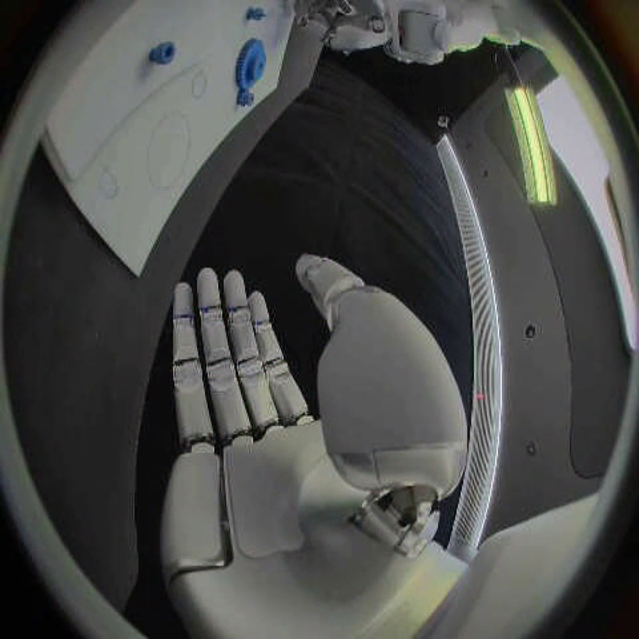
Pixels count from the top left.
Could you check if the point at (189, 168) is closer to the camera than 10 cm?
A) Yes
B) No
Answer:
B) No
